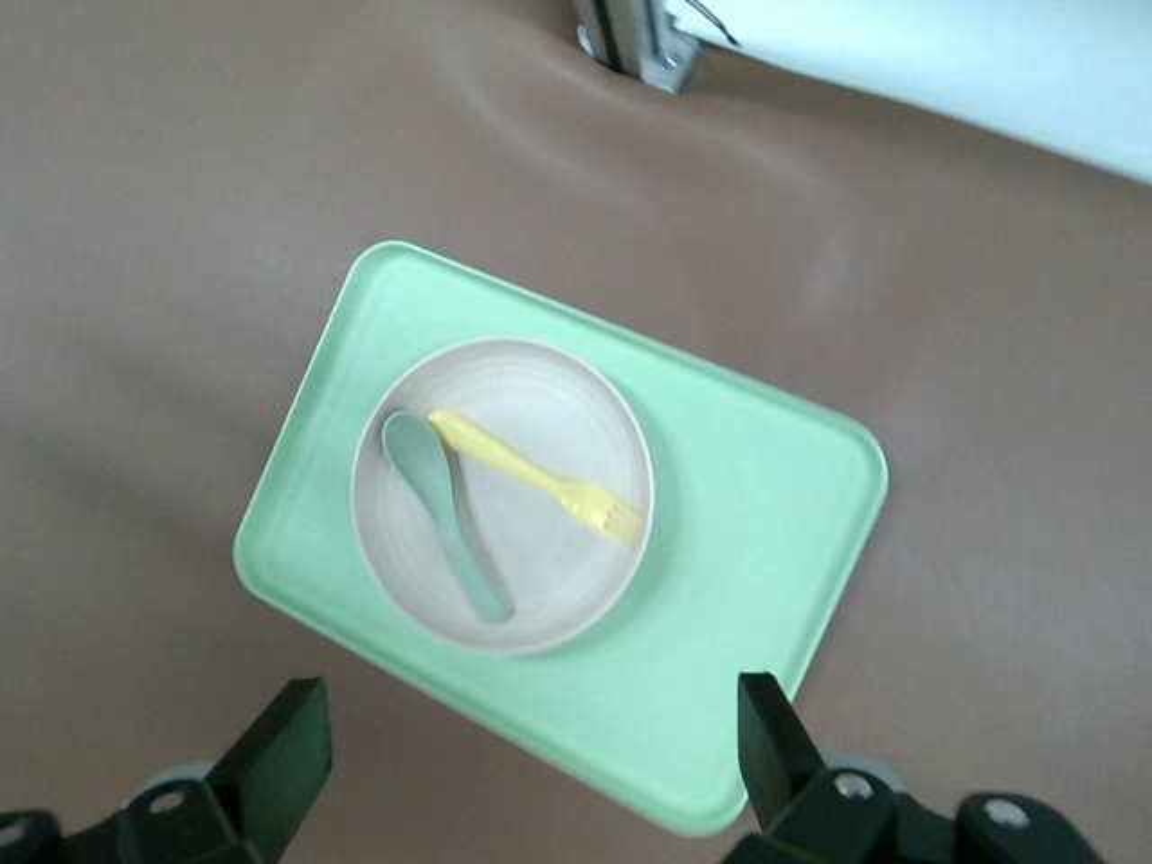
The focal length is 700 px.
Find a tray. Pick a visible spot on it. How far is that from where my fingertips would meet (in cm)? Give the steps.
Where the fingertips would meet: at (534, 688), depth ≈ 16.4 cm
Tray: at (756, 540), depth ≈ 42.2 cm
Forward = object depth - fingertip depth = 42.2 - 16.4 = 25.8 cm
Right of the fingertips ≈ 11.8 cm
Down from the fingertips ≈ 0.5 cm
Total distance = √(forward² + right² + down²) = √(25.8² + 11.8² + 0.5²) = 28.4 cm
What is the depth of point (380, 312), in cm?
48.5
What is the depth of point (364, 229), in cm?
49.2
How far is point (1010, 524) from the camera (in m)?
0.397
